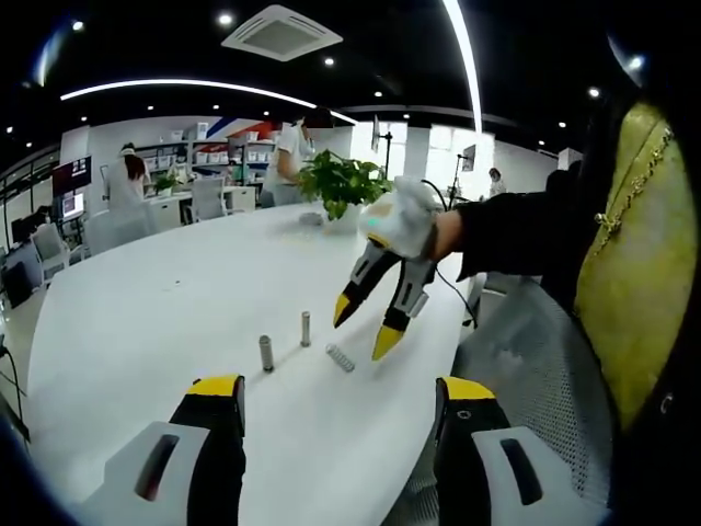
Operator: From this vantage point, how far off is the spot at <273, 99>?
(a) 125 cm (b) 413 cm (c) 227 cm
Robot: b
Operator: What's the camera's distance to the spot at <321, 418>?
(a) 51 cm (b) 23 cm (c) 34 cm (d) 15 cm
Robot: b
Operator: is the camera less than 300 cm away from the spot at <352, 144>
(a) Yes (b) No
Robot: b
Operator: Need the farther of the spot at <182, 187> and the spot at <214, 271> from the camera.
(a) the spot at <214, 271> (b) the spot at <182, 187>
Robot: b
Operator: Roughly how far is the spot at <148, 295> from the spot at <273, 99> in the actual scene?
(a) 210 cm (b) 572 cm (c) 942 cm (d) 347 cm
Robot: b
